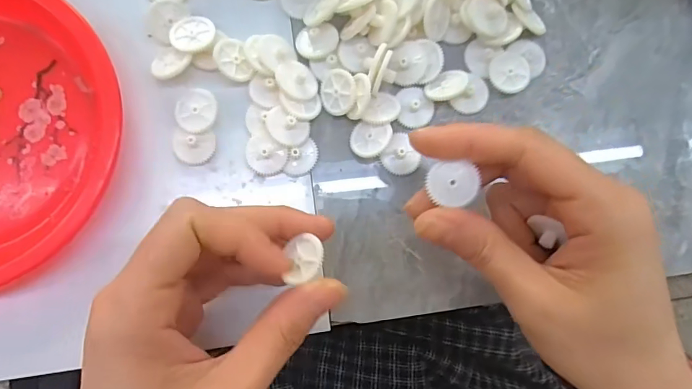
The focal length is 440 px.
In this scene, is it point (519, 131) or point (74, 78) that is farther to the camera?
point (74, 78)

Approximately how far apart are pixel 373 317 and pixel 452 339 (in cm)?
10.9

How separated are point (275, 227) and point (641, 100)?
21.0 cm

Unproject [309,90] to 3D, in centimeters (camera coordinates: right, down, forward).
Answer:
(-1.8, -5.3, 22.1)

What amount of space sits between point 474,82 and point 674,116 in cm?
11.4

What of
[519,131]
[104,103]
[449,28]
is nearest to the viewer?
[519,131]

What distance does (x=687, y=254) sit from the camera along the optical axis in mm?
233

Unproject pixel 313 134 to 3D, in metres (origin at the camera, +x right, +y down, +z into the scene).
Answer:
(-0.017, -0.031, 0.224)

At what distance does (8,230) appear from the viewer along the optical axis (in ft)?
0.689

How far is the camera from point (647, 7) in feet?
0.807

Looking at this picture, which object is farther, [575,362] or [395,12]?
[395,12]

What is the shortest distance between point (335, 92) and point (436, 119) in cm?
5.6

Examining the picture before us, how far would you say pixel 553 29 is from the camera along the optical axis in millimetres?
241

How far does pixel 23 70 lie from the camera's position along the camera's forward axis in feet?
0.712

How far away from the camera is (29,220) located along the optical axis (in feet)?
0.690

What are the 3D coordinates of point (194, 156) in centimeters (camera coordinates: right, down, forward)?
(-7.6, -1.9, 21.8)

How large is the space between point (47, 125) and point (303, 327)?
0.162 m

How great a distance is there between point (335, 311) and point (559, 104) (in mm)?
162

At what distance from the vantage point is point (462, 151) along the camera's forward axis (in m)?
0.171

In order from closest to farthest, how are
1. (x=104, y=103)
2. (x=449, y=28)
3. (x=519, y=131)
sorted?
(x=519, y=131)
(x=104, y=103)
(x=449, y=28)

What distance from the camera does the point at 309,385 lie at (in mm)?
303

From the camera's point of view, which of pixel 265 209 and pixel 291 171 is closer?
pixel 265 209

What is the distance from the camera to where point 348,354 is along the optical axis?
31.4cm
